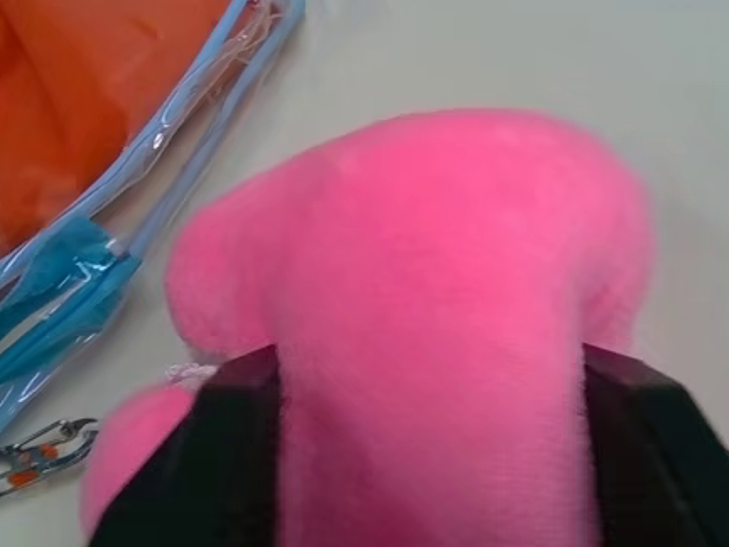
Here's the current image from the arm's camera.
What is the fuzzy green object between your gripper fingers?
The fuzzy object between my fingers is pink, not green.
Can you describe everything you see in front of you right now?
A soft, bright pink plush object fills the middle of my view, between two dark gripper fingers, on a pale surface. At the upper left is something orange alongside clear plastic with blue edges and a teal piece. A small metal clasp lies at the lower left, near a rounded pink part.
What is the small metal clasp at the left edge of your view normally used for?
Clipping or fastening things together
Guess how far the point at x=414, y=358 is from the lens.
79 mm.
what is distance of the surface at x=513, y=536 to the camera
71 mm.
